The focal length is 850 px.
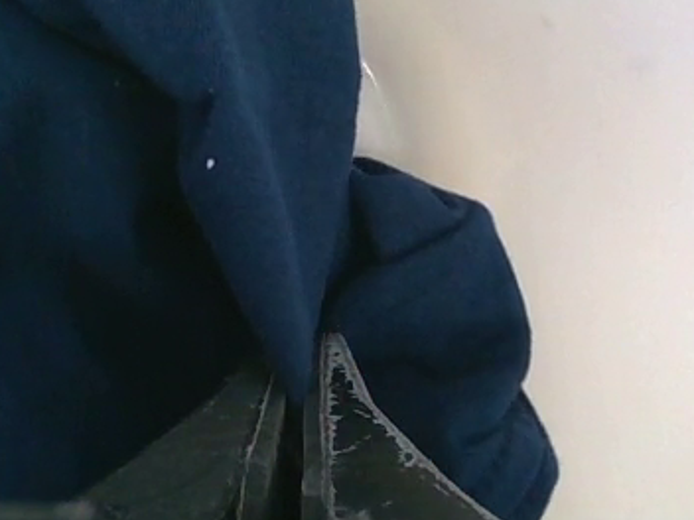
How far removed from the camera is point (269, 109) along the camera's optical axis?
0.123m

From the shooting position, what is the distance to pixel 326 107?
0.433 feet

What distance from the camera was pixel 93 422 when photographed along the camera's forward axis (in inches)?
5.09

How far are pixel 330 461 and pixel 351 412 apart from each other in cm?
1.6

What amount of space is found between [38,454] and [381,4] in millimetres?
128

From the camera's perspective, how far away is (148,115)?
127 millimetres

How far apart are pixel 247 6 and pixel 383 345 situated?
0.057 metres

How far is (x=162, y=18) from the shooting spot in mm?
106

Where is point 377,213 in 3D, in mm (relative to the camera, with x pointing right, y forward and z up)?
(5, 138, 8)

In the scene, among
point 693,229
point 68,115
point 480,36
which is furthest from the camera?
point 693,229

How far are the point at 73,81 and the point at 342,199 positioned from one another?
4.4cm

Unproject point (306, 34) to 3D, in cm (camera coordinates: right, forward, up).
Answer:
(-0.6, 13.1, 3.5)

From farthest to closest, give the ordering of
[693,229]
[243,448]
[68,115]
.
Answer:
[693,229] > [68,115] > [243,448]

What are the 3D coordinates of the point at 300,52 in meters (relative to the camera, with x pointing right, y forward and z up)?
(-0.007, 0.130, 0.032)

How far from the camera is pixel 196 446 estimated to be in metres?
0.093

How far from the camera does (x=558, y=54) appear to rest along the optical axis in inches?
8.48

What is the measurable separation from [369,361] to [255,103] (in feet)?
0.150

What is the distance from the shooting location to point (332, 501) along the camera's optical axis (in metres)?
0.078

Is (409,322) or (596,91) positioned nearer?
(409,322)

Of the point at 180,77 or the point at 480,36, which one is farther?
the point at 480,36

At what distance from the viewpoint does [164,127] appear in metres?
0.128

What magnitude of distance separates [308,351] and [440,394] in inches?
1.33
